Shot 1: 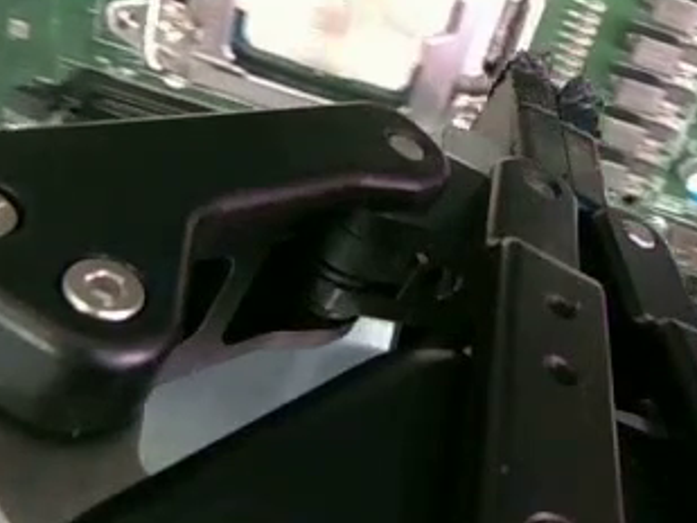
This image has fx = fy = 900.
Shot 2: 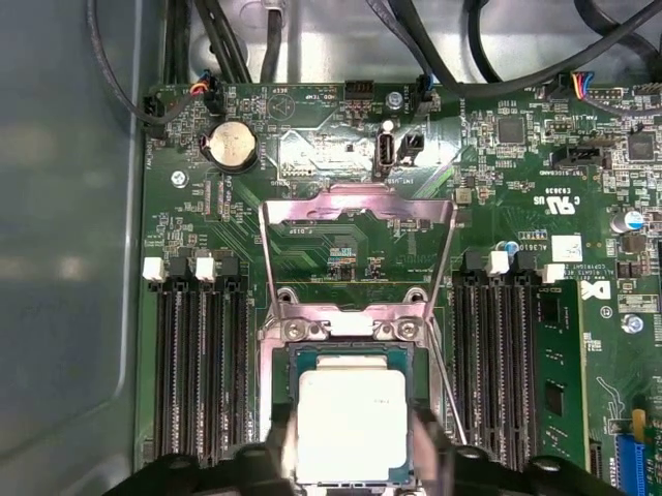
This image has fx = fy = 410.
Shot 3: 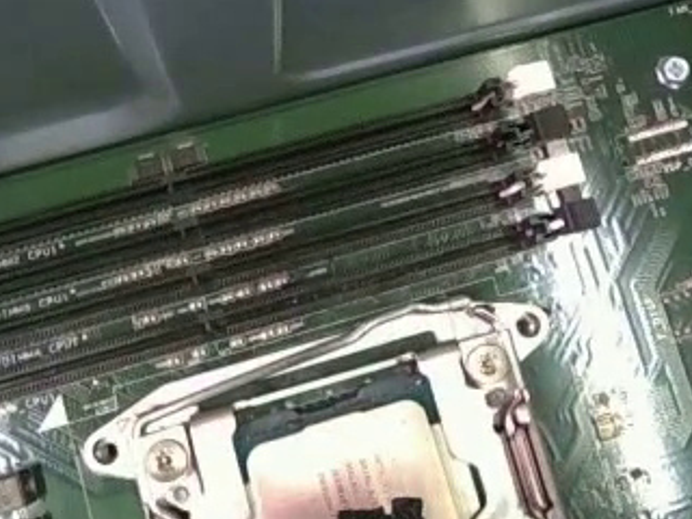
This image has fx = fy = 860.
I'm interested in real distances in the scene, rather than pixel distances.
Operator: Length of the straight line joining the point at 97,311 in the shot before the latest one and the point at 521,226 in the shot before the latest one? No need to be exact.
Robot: roughly 7 inches
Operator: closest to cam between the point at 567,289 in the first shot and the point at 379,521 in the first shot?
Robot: the point at 379,521 in the first shot
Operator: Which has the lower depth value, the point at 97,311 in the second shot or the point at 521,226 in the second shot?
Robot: the point at 97,311 in the second shot
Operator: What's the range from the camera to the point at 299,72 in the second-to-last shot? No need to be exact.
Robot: roughly 8 inches
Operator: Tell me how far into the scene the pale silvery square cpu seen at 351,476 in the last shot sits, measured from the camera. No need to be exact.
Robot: roughly 7 inches
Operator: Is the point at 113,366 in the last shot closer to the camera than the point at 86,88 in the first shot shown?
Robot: yep
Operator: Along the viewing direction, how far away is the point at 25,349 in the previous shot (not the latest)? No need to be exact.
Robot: roughly 4 inches
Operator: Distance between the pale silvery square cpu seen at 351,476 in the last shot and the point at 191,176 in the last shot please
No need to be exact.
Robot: roughly 3 inches
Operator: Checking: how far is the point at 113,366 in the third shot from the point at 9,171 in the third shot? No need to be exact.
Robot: roughly 2 inches
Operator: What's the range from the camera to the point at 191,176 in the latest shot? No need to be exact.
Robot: roughly 7 inches
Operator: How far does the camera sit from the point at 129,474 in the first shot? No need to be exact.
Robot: roughly 3 inches
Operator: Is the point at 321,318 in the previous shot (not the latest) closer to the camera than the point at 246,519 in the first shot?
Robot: nope
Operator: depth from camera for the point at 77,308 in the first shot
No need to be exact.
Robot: roughly 3 inches
